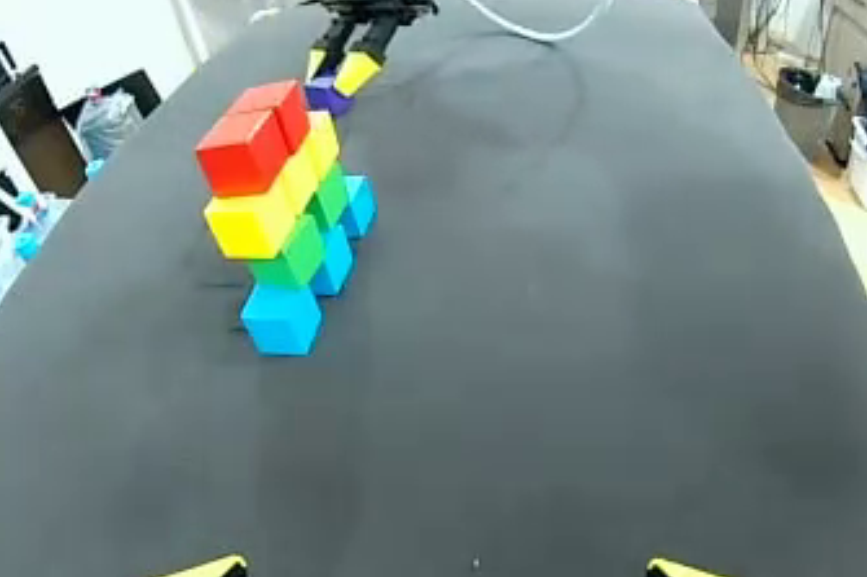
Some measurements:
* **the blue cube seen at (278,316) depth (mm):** 271
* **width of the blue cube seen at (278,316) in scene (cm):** 4.3
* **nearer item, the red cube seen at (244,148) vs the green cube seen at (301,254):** red cube
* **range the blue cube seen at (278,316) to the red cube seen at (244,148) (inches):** 3.5
